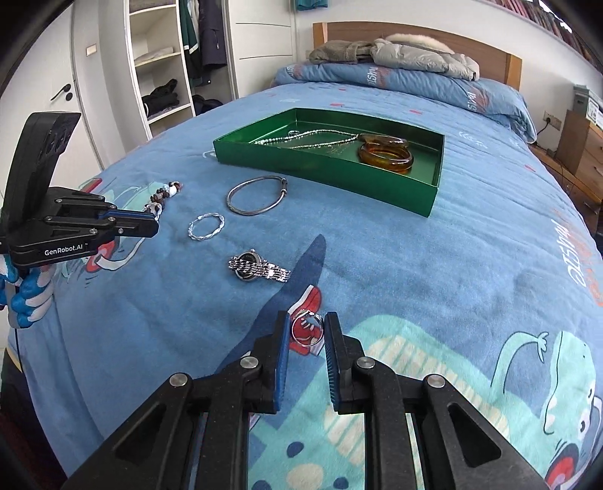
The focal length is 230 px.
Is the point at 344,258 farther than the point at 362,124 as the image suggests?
No

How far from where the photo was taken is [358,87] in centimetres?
91.4

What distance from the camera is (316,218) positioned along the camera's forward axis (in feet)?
0.680

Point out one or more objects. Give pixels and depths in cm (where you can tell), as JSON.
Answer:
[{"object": "green tray", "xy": [396, 189], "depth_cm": 20.3}, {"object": "small silver ring", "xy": [307, 330]}, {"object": "wristwatch", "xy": [259, 267], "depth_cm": 16.6}, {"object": "blue bedspread", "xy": [471, 264], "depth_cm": 16.3}, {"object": "chain necklace", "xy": [315, 132]}]

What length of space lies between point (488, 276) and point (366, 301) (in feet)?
0.379

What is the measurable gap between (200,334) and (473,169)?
43.1 cm

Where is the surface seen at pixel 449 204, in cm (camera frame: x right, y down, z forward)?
(15.9, -6.0, 22.1)

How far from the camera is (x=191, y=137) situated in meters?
0.464

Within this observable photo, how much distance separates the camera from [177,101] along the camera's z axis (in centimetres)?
105.9

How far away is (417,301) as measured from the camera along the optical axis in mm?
146

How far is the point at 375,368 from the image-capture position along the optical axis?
7.0 cm

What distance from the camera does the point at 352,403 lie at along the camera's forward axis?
62mm

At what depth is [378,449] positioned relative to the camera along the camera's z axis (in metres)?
0.038

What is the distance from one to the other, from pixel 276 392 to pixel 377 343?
0.087m

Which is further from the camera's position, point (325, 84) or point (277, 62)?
point (277, 62)

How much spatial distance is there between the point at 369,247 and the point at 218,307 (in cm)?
12.4

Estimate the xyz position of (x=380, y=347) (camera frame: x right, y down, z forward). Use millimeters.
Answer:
(45, 55, 130)

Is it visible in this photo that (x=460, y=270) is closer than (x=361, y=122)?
Yes
